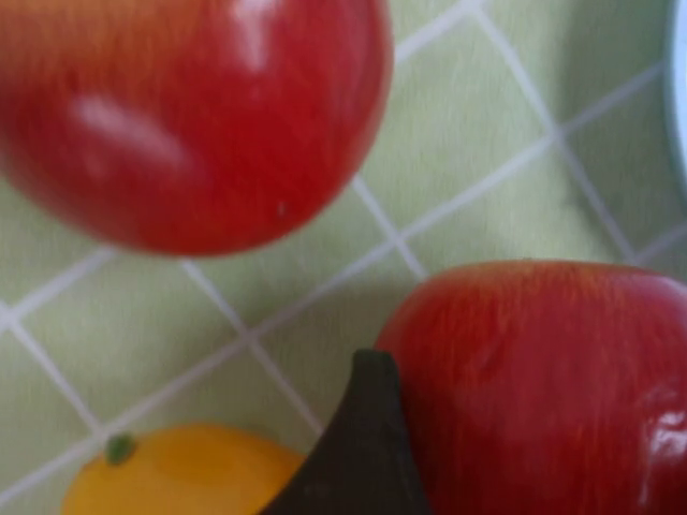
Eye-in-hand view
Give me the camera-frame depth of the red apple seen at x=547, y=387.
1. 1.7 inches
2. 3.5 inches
2. 3.5 inches
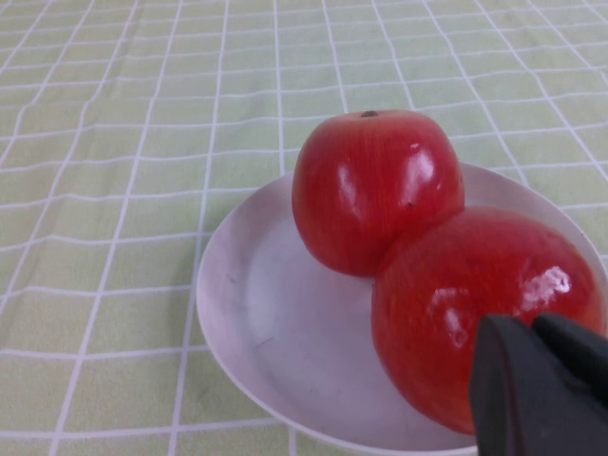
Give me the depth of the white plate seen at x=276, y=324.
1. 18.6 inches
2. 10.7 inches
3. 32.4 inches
2. 10.7 inches
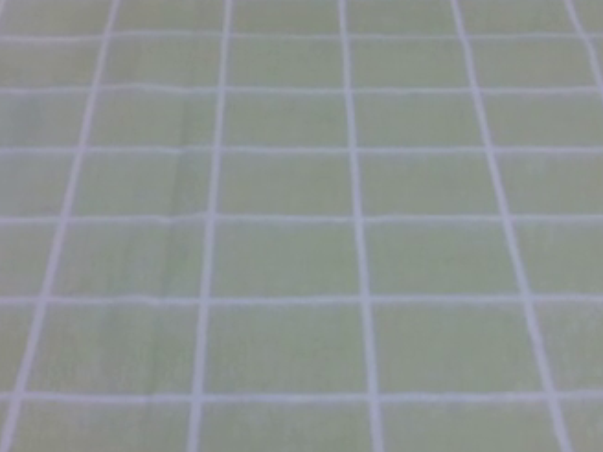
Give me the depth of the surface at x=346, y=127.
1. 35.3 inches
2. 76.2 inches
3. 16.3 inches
3. 16.3 inches
